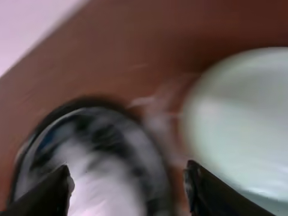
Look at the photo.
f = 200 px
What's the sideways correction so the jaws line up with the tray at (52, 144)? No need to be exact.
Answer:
left by 15 centimeters
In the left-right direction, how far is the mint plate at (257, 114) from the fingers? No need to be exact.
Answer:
right by 17 centimeters
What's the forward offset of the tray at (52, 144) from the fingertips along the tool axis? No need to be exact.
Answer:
27 centimeters
